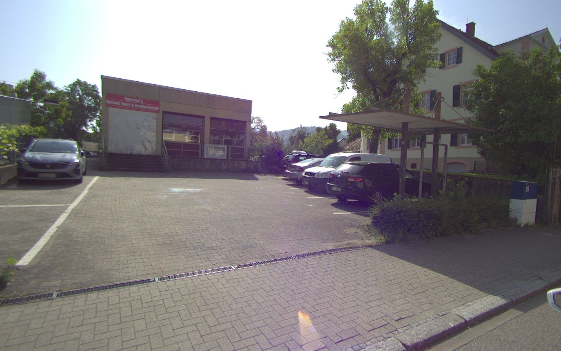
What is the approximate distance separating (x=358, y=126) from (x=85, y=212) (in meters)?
14.7

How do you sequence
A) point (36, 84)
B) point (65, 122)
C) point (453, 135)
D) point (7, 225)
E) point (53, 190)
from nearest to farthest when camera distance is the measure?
1. point (7, 225)
2. point (53, 190)
3. point (36, 84)
4. point (453, 135)
5. point (65, 122)

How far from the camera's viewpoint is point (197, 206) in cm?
725

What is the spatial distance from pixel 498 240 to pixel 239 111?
1877 cm

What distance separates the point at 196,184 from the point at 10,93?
9.43 m

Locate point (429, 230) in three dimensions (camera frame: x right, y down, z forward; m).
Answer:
(3.19, 1.09, 6.23)

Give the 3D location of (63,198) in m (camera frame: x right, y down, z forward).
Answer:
(-5.41, 0.49, 7.10)

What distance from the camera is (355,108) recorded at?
7142 mm

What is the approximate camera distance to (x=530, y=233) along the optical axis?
6.59 metres

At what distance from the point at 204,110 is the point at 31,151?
12194 mm

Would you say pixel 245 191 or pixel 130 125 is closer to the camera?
pixel 245 191

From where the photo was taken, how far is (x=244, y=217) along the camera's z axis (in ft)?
21.6

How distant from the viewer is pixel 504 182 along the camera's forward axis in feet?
25.8

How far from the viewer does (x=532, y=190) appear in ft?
27.6

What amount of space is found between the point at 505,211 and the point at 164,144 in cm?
1651

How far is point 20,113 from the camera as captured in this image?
12.8 meters

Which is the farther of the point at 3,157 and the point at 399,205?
the point at 3,157

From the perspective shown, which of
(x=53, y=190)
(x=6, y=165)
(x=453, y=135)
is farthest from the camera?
(x=453, y=135)

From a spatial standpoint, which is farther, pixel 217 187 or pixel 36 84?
pixel 36 84

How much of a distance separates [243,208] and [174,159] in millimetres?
11817

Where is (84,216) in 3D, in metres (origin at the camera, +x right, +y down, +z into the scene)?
(-3.97, 0.75, 5.76)

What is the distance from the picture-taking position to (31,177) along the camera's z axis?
31.5 feet

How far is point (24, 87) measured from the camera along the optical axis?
43.5 ft
